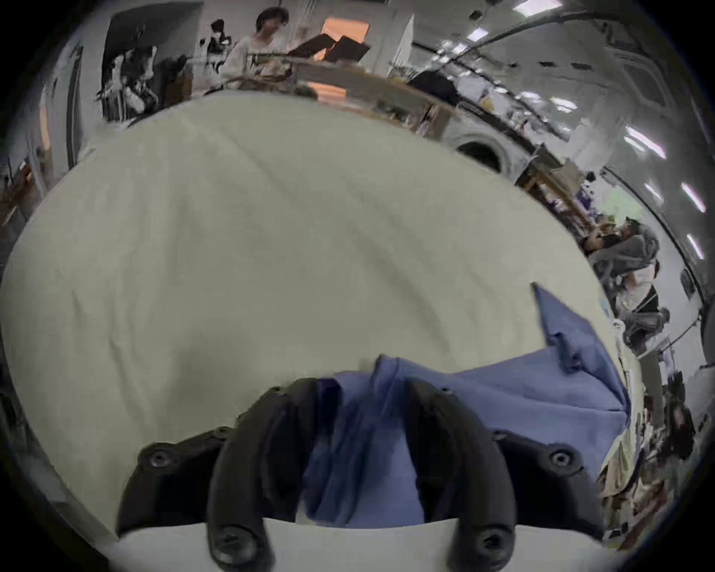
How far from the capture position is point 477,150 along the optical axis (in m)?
0.956

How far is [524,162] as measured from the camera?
873 millimetres
